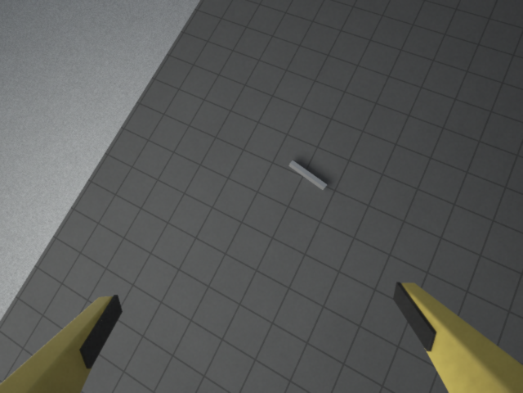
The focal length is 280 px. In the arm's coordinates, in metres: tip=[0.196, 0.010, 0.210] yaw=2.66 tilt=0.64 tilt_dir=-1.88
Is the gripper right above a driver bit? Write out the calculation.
Driver bit: at (308, 174)
Spot straight below the gripper: (282, 273)
Error right in the picture ≈ 0.032 m
Error up in the picture ≈ 0.094 m
Picture right, in the arm's axes = (cos(yaw), sin(yaw)) = (cos(2.66), sin(2.66)) = (-0.886, 0.463)
Picture up, in the arm's axes = (-sin(yaw), cos(yaw)) = (-0.463, -0.886)
Move = error right × picture right + error up × picture up = 0.032 × (-0.886, 0.463) + 0.094 × (-0.463, -0.886) = (-0.072, -0.068) m
Goal = tip + move = (0.196, 0.010) + (-0.072, -0.068) = (0.124, -0.058) m
Length of the move = √((-0.072)² + (-0.068)²) = 0.099 m
Lined up (within 0.02 m)? 0.099 ≥ 0.02, so no
